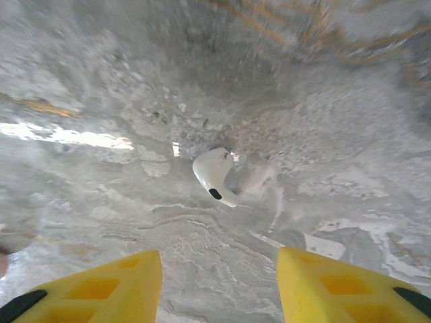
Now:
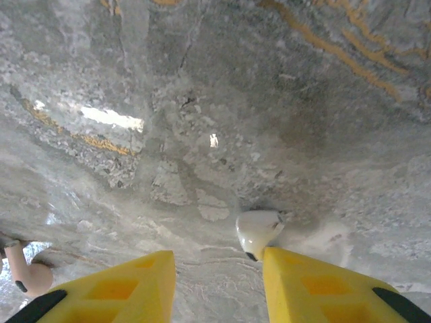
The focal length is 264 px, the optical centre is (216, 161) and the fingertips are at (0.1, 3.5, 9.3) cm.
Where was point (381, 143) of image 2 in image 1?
[281, 85]
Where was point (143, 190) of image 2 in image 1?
[88, 152]
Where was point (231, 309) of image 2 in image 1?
[191, 274]
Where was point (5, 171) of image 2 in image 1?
out of view
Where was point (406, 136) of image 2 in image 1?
[298, 77]
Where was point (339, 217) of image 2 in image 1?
[265, 159]
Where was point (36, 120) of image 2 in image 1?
out of view
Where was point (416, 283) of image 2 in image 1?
[342, 219]
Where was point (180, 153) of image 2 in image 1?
[117, 110]
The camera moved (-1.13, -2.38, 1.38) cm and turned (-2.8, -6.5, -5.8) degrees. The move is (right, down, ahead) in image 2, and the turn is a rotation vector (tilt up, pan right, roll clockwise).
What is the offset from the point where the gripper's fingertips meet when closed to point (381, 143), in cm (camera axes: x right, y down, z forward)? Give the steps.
Match in image 1: (281, 85)
Lens distortion: small
Without the rotation = (281, 85) rotated by (2.8, 6.5, 5.8) degrees = (324, 77)
Disparity in y = 77 - 143 = -66 px
Pixels from centre = 77 - 161 = -84 px
Depth = (focal length * move down - pixels from centre * move ahead) / disparity = (264 * (-2.38) - (-84) * 1.38) / (-66) = (-628.32 - (-115.92)) / (-66) = -512.4 / (-66) = 7.8 cm
Right of the camera = (x - centre x) * depth / focal length = (381 - 216) * 7.8 / 264 = 4.9 cm
Down from the camera = (y - centre y) * depth / focal length = (143 - 161) * 7.8 / 264 = -0.5 cm
Offset = (right, down, depth) - fingertips = (4.9, -0.5, 7.8) - (0.1, 3.5, 9.3) = (4.8, -4.0, -1.5) cm
Between the fingers? no
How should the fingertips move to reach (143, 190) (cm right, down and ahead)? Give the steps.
Match in image 1: (88, 152)
Lens distortion: small
Without the rotation = (88, 152) rotated by (2.8, 6.5, 5.8) degrees = (125, 129)
Disparity in y = 129 - 190 = -61 px
Pixels from centre = 129 - 161 = -32 px
Depth = (focal length * move down - pixels from centre * move ahead) / disparity = (264 * (-2.38) - (-32) * 1.38) / (-61) = (-628.32 - (-44.16)) / (-61) = -584.16 / (-61) = 9.6 cm
Right of the camera = (x - centre x) * depth / focal length = (143 - 216) * 9.6 / 264 = -2.7 cm
Down from the camera = (y - centre y) * depth / focal length = (190 - 161) * 9.6 / 264 = 1.1 cm
Offset = (right, down, depth) - fingertips = (-2.7, 1.1, 9.6) - (0.1, 3.5, 9.3) = (-2.8, -2.4, 0.3) cm
Between the fingers? no
